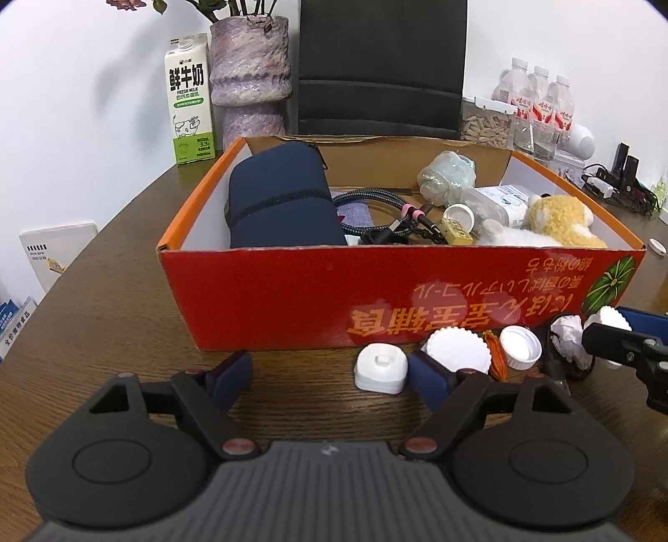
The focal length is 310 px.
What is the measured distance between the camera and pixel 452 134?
17.45 inches

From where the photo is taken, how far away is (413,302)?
0.496 feet

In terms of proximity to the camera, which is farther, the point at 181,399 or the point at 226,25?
the point at 226,25

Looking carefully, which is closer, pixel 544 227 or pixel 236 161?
pixel 544 227

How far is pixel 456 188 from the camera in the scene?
28.5cm

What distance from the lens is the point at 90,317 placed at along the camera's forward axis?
0.188 m

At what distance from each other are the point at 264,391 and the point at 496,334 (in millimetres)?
142

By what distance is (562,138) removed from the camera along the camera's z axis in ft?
1.571

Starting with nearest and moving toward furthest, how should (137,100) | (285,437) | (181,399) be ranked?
(181,399) < (285,437) < (137,100)

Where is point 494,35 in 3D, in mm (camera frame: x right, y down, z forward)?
(321, -478, 405)

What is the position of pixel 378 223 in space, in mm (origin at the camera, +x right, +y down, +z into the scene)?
(46, -53, 294)

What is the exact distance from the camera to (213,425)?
0.067m

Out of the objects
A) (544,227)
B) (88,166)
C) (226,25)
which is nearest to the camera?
(544,227)

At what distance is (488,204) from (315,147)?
0.162 m

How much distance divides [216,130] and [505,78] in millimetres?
561

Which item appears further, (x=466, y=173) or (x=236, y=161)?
(x=466, y=173)

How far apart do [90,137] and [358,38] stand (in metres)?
0.631

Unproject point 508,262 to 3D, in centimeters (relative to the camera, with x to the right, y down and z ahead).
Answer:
(8.9, -0.8, 13.9)

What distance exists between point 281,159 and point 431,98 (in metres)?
0.341

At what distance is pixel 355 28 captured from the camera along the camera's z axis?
350 millimetres

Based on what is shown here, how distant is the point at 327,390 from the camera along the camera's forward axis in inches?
6.07

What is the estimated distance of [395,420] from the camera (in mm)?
140

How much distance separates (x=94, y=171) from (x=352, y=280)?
778mm
